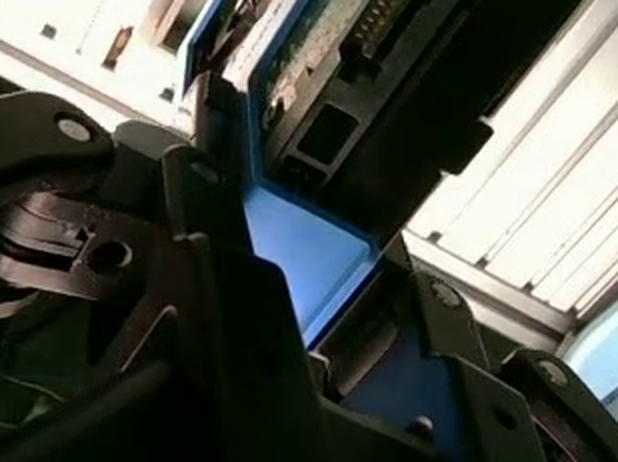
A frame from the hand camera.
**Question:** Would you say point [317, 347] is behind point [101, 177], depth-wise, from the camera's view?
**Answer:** Yes.

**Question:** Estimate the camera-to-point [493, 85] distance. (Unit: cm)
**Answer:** Roughly 12.5 centimeters from the viewpoint.

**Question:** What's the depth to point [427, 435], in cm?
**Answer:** 10.5 centimeters from the camera.

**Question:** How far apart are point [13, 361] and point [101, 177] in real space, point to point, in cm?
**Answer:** It's about 155.0 centimeters.

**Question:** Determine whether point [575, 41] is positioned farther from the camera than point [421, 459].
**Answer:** Yes.

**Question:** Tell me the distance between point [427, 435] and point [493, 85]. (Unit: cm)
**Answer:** 5.4 centimeters or so.

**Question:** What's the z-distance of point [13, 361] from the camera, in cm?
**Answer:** About 152.9 centimeters.

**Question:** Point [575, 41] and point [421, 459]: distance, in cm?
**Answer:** Best guess: 42.9 centimeters.

